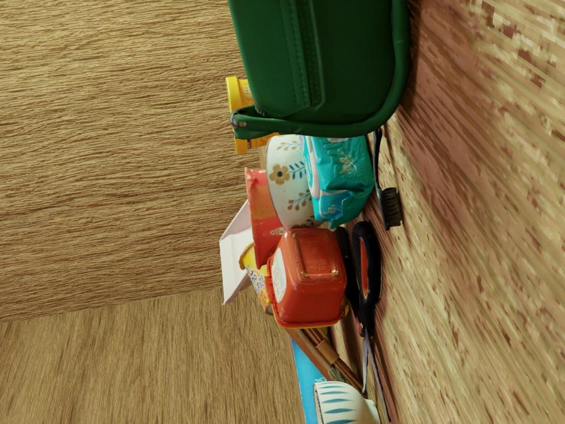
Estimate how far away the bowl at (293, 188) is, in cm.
59.6
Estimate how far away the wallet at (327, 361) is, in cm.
71.5
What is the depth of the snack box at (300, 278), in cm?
57.2
